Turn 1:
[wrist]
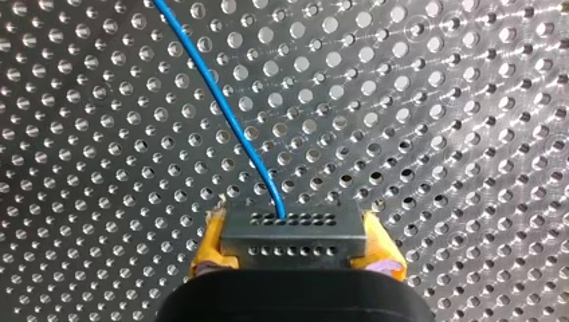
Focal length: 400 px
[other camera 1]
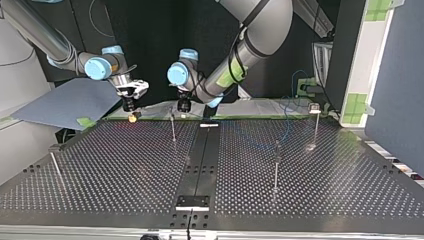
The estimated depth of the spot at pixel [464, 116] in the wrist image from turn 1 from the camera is 9.9 in.
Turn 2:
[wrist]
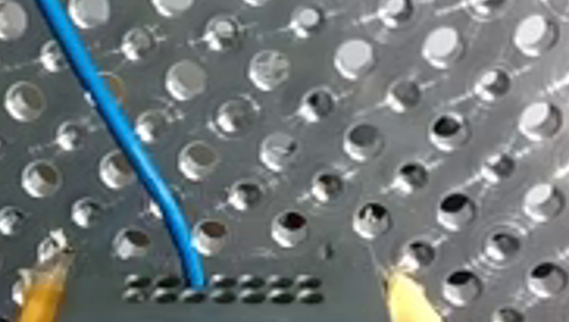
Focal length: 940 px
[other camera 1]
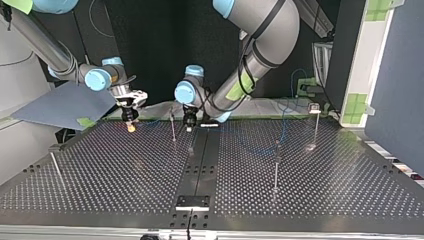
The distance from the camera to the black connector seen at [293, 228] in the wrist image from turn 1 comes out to 4.6 in.
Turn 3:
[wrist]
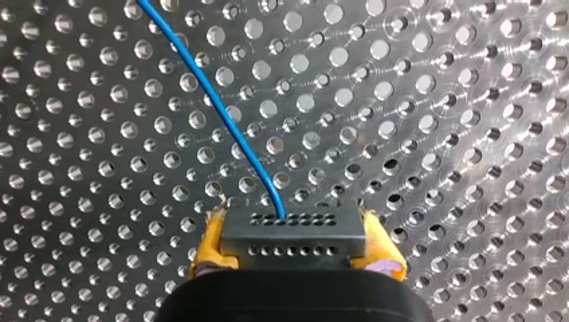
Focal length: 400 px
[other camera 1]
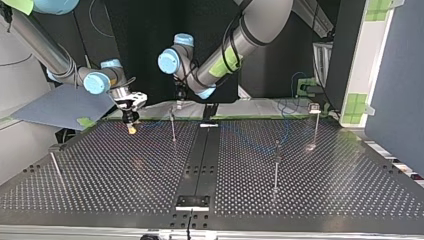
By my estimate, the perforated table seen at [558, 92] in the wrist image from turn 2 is 8.8 in from the camera.
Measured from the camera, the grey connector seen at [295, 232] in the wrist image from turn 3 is 4.6 in away.
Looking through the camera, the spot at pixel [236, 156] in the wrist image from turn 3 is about 8.8 in away.
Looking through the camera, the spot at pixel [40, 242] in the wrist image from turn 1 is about 12.8 in away.
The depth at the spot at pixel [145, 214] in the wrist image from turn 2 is 9.1 in.
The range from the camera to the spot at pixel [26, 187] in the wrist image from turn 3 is 9.7 in.
